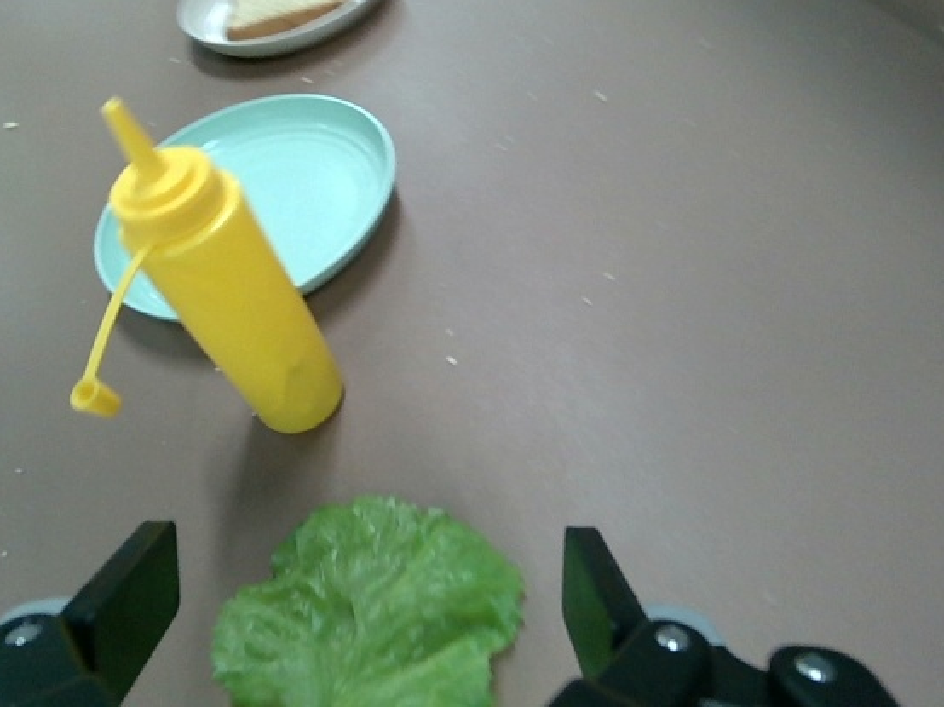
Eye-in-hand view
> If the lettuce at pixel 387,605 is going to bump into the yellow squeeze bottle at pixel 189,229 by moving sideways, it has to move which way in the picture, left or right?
left
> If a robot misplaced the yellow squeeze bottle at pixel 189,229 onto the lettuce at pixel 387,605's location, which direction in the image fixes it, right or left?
left
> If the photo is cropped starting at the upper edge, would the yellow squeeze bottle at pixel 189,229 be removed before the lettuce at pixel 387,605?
yes
